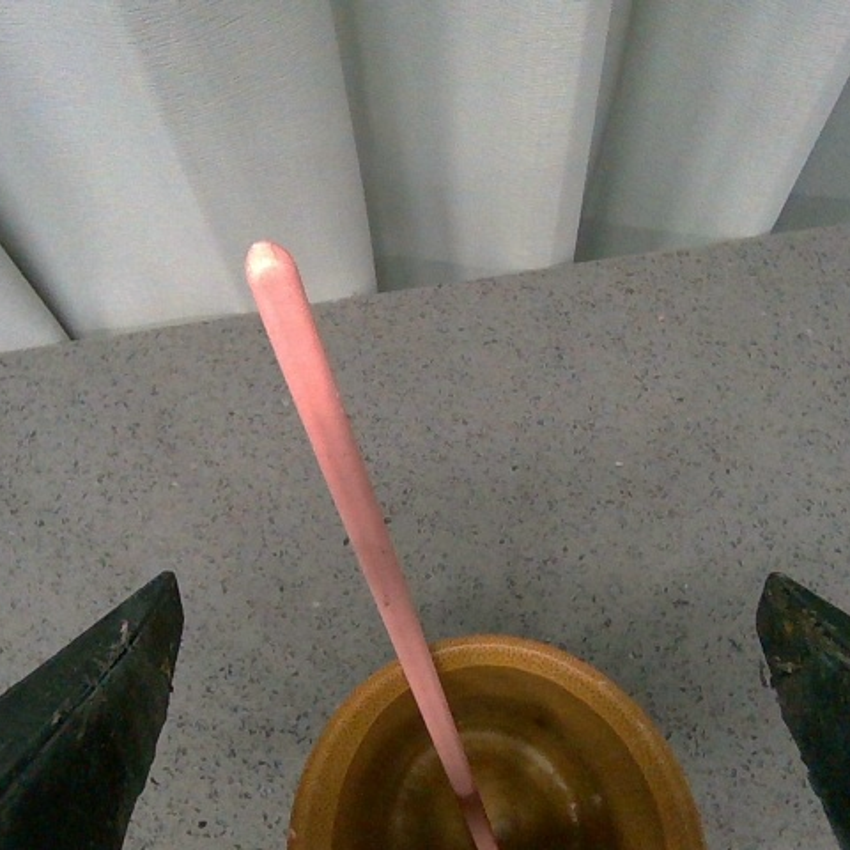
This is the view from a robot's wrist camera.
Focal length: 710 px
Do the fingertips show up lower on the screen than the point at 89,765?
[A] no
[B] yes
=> A
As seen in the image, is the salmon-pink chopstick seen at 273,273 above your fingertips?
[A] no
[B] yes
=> B
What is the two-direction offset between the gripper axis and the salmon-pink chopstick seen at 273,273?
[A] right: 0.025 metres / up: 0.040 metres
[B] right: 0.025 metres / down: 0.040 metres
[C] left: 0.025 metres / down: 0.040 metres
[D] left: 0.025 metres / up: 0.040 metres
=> D
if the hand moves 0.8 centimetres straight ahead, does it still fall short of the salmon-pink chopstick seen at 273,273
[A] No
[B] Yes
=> B
